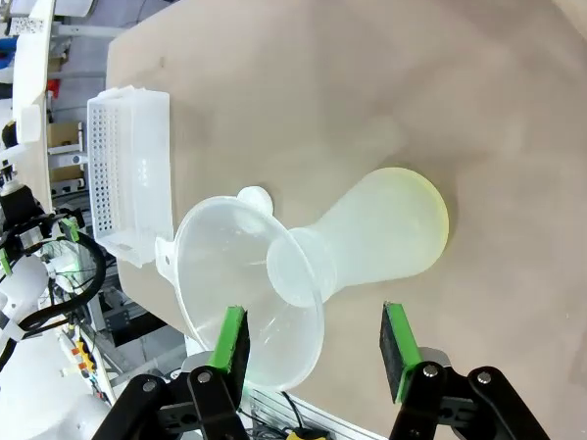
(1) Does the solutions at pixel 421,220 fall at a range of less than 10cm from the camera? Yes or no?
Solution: No
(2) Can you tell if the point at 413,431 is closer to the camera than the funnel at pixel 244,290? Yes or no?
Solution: Yes
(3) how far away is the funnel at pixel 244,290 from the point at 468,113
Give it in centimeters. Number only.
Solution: 23.9
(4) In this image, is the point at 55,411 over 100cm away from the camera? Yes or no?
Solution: Yes
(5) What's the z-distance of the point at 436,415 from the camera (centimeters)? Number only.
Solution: 7.8
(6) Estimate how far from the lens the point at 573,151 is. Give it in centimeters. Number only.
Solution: 22.4
